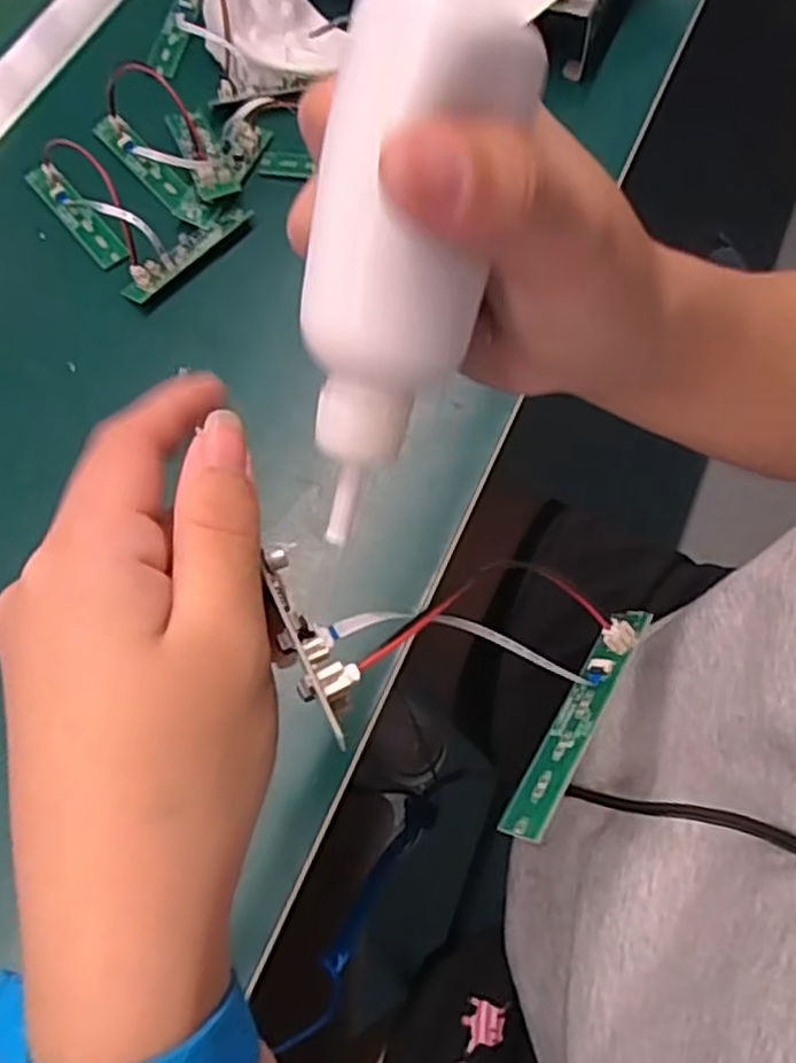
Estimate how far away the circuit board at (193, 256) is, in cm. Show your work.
Edges: (123, 297), (251, 212)
Actual size ~ 8.4 cm
Apparent size = sqrt((251 - 123)**2 + (297 - 212)**2) = 154 px
Focal length ~ 780 px
Depth = focal length * actual size / apparent size = 780 * 8.4 / 154 = 42.5 cm
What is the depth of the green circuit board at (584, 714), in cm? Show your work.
Edges: (630, 611), (517, 837)
Actual size ~ 8.0 cm
Apparent size = sqrt((630 - 517)**2 + (837 - 611)**2) = 253 px
Depth = focal length * actual size / apparent size = 780 * 8.0 / 253 = 24.7 cm
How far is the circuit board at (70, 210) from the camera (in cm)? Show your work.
Edges: (35, 167), (119, 264)
Actual size ~ 7.2 cm
Apparent size = sqrt((119 - 35)**2 + (264 - 167)**2) = 128 px
Depth = focal length * actual size / apparent size = 780 * 7.2 / 128 = 43.9 cm
